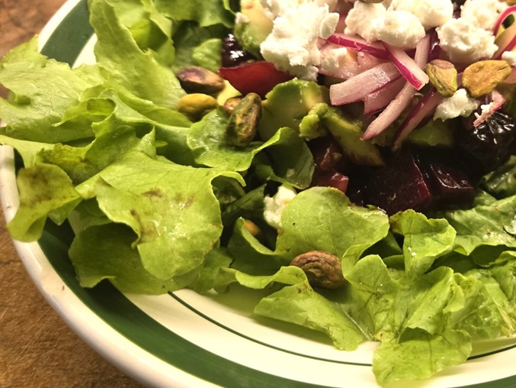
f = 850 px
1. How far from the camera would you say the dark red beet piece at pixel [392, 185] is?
282 mm
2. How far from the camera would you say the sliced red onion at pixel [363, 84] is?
283 mm
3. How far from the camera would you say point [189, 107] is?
296 mm
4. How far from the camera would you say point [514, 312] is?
256 mm
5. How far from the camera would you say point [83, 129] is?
266 mm
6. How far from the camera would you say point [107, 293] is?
246 mm
